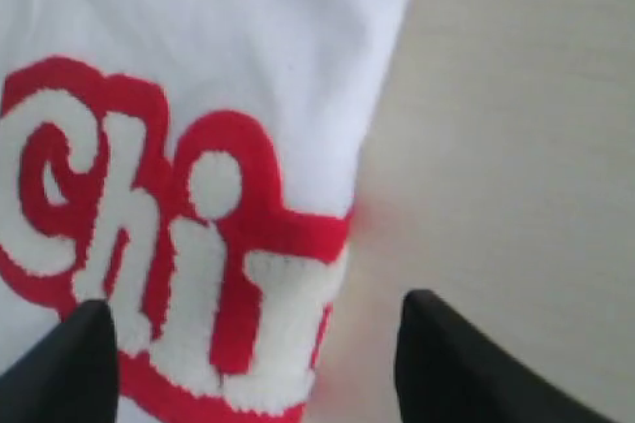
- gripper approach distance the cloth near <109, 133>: 11.7 cm
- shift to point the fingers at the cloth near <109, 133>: left 5.0 cm; up 0.6 cm
